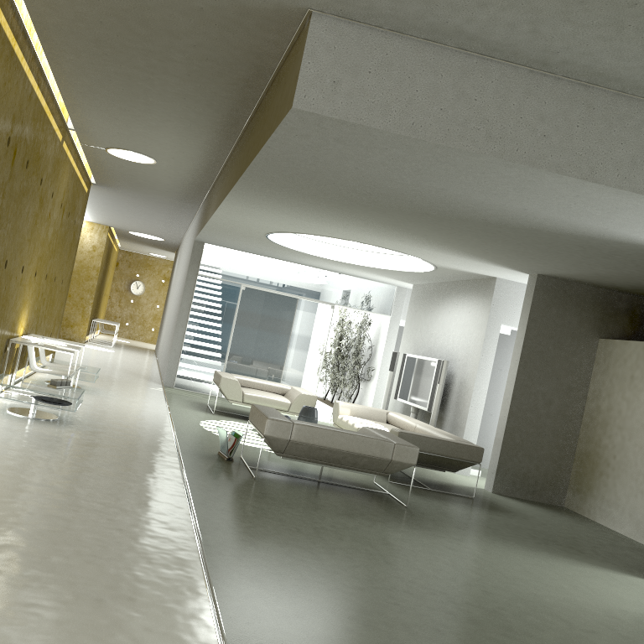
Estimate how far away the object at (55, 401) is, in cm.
752.5
